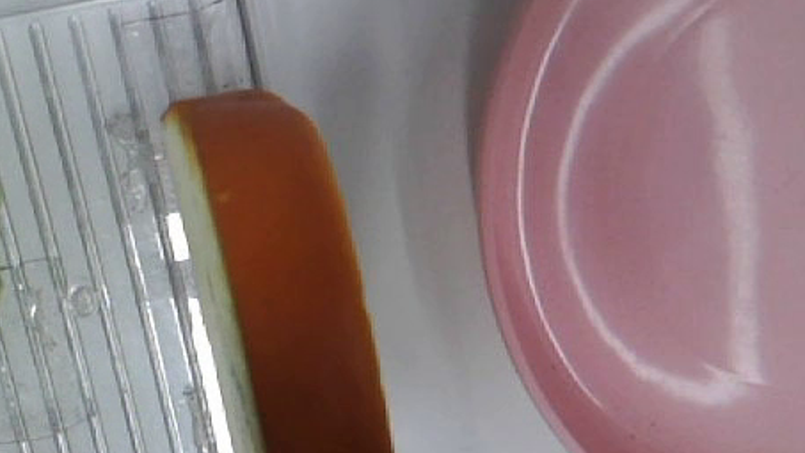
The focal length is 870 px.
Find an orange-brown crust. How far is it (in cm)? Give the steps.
Pixel: (262, 155)
Endpoints: (252, 390), (375, 360)
Span in the image = √((375 − 252)² + (390 − 360)²) = 127 px
Actual span ≈ 1.8 cm
Depth = focal length × actual span / span in the image = 870 × 1.8 / 127 = 12.3 cm
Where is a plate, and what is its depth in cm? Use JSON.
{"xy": [685, 169], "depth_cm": 24.3}
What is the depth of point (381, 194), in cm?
25.0
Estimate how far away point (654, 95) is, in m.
0.240
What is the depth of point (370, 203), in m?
0.251
